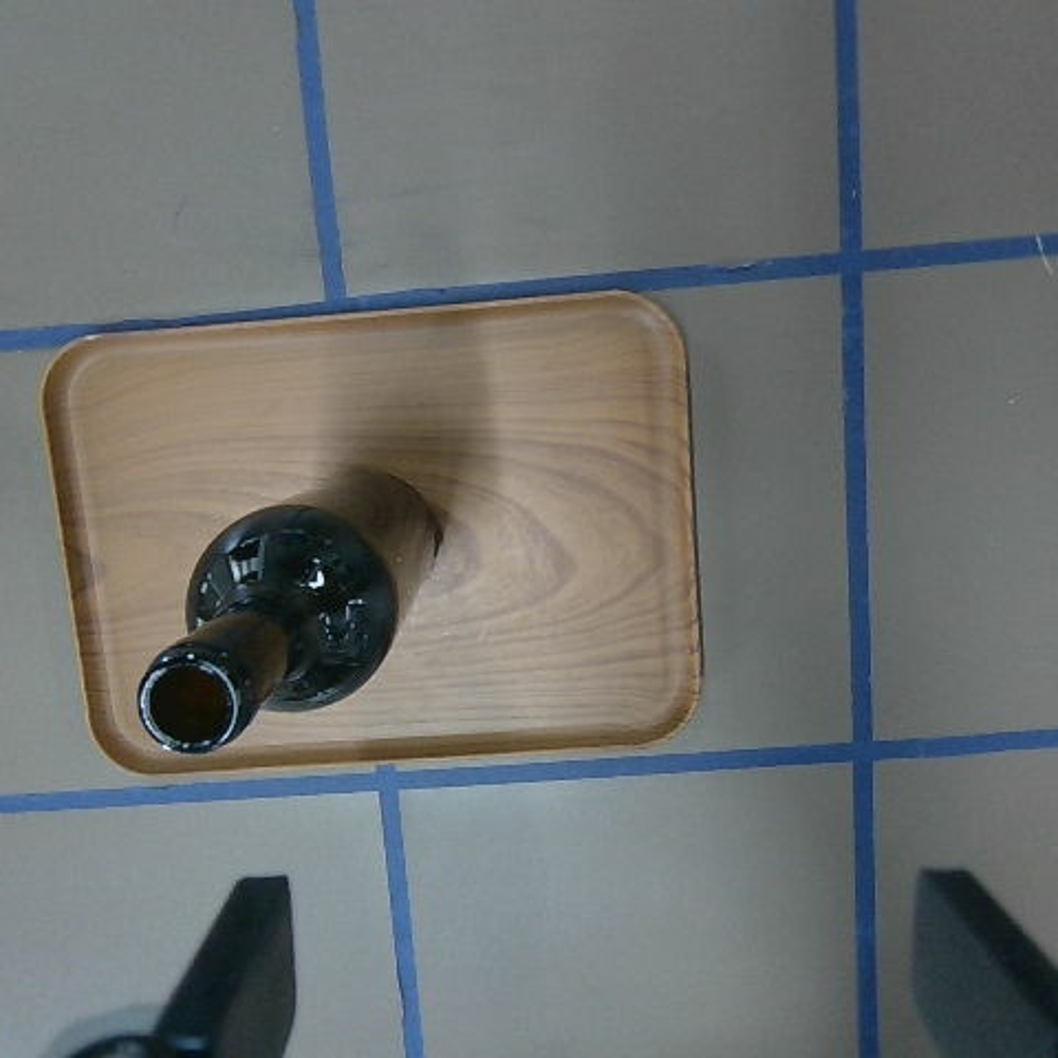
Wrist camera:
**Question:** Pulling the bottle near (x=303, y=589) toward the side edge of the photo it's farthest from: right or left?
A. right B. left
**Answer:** A

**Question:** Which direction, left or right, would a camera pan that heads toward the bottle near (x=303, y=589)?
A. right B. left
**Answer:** B

